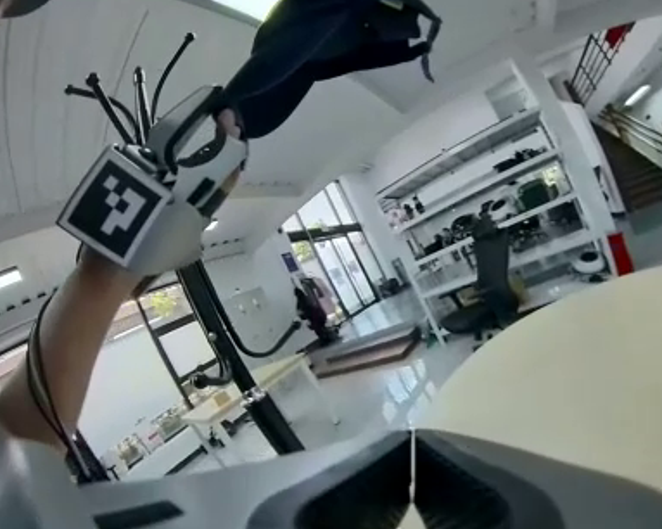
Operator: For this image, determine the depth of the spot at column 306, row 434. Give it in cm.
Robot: About 233.9 centimetres.
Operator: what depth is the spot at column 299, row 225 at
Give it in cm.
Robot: About 518.3 centimetres.
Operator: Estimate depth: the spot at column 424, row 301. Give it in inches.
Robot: About 105.6 inches.
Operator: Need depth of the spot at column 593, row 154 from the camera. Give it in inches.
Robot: About 103.1 inches.
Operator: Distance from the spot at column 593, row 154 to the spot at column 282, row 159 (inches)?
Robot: About 180.1 inches.
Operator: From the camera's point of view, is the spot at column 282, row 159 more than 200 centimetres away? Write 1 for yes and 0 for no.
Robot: 1
